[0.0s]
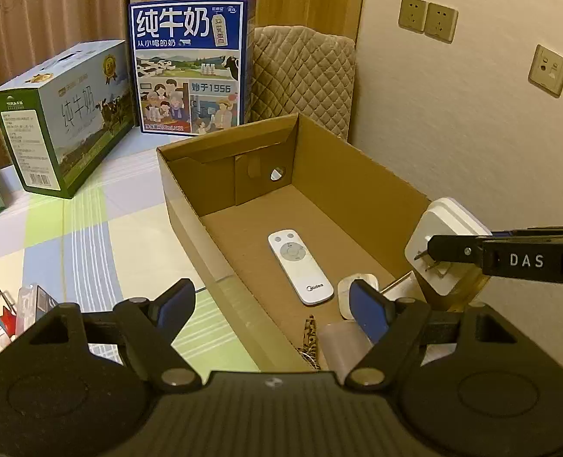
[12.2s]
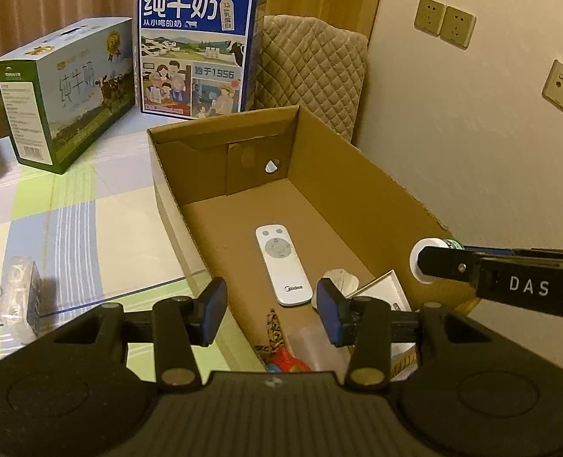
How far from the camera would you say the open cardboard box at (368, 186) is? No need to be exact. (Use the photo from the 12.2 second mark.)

14 inches

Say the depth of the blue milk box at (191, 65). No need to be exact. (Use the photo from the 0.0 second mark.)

20 inches

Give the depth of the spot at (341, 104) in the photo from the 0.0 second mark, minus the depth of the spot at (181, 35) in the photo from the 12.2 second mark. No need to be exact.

15 inches

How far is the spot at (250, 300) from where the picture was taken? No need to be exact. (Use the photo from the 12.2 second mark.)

14 inches

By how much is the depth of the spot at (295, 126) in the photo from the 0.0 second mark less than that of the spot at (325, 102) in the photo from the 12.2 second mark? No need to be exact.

13 inches

